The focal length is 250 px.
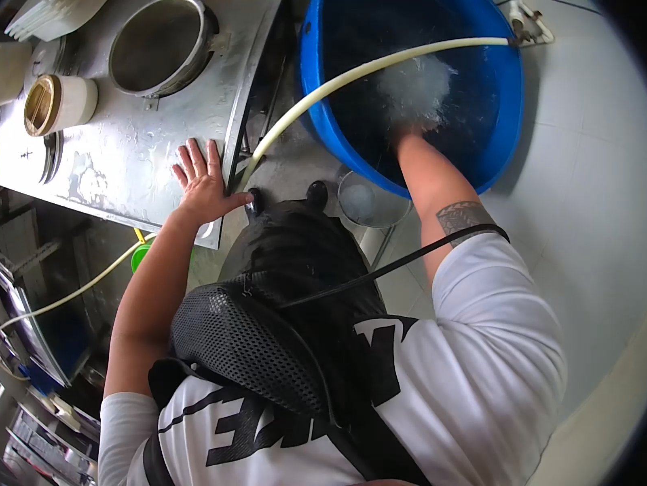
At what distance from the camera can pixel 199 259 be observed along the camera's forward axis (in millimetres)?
1400

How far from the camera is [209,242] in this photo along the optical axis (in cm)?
50.6

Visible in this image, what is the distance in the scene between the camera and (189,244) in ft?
1.252

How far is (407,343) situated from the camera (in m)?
0.177

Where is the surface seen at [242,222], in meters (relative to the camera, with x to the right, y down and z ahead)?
(-0.444, -0.115, 1.319)

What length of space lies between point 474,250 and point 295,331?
179 mm

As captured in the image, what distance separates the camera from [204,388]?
169mm

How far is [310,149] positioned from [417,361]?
3.844 feet

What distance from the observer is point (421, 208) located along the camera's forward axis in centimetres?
33.5

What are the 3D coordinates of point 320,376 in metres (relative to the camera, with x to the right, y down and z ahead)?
(0.000, 0.082, 0.138)

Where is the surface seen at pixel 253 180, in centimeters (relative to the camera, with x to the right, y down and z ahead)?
(-34.5, -31.2, 118.4)

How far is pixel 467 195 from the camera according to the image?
10.54 inches

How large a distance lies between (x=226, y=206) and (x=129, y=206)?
280 mm

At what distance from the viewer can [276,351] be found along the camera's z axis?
15.4 cm

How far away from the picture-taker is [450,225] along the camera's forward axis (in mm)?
249

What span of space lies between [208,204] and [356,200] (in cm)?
75.4
